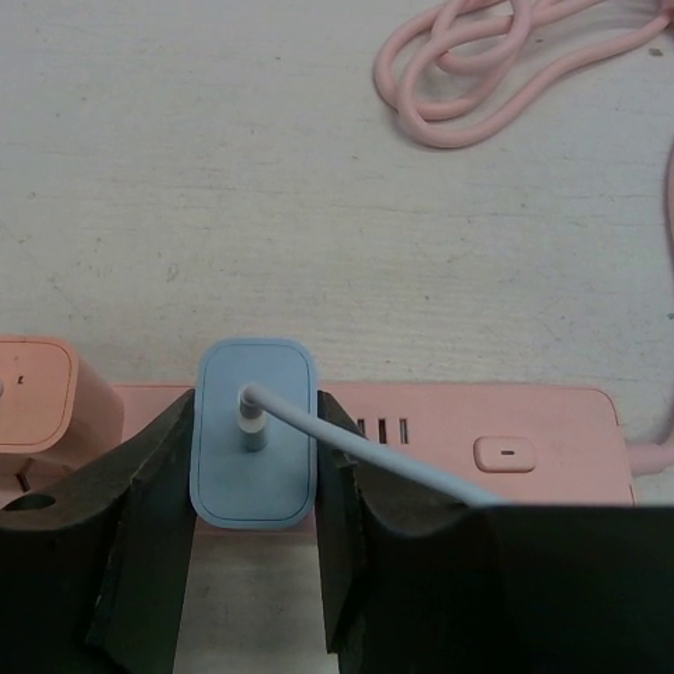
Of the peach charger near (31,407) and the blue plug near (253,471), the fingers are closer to the blue plug.
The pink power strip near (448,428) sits 58 millimetres from the gripper's fingertips.
